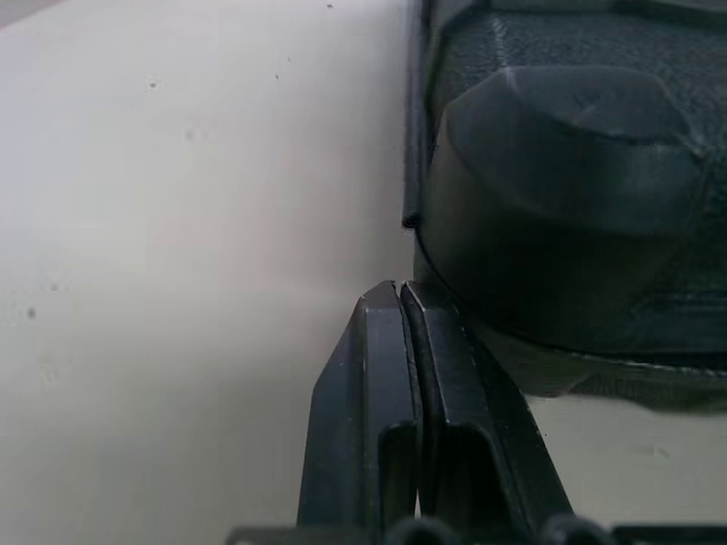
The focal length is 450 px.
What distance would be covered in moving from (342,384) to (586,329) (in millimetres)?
41

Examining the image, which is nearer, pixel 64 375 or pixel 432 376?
pixel 432 376

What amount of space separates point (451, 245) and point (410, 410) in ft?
0.10

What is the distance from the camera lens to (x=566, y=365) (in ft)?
0.26

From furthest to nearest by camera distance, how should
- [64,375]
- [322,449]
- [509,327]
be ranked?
[64,375]
[509,327]
[322,449]

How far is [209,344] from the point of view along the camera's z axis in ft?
0.35

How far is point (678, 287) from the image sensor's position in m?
0.07

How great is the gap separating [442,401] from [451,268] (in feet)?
0.09

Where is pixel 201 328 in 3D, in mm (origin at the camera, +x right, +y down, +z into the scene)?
(-40, 13, 111)

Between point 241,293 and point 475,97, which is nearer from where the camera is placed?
point 475,97

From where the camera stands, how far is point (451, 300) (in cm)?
7.9

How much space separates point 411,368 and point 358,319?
0.045 feet

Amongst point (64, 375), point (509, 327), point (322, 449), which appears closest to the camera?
point (322, 449)

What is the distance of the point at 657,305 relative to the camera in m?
0.07

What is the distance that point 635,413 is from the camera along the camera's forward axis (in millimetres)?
92

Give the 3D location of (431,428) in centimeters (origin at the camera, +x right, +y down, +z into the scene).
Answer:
(0.9, 2.1, 6.2)

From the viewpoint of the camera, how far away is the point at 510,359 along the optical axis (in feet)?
0.27

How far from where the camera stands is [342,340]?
0.242ft

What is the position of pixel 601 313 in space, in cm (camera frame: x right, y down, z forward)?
(3.8, 0.6, 7.1)

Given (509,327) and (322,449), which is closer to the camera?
(322,449)

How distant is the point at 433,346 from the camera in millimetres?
69

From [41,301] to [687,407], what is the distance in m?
0.16
